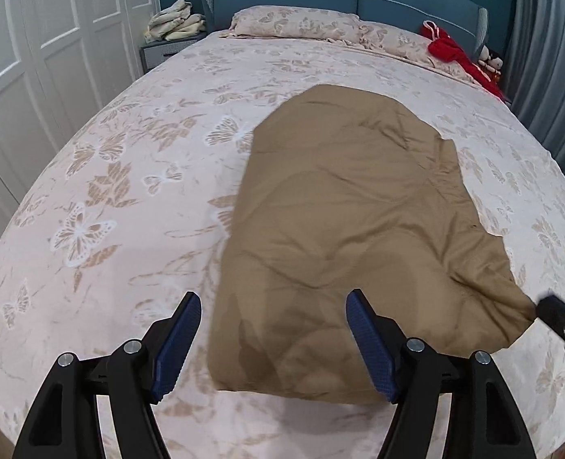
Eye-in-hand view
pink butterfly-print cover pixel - (117,211)
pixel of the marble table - Marble table not found.
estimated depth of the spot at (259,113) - 45.4cm.
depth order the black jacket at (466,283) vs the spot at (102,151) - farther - Can't see any black jacket.
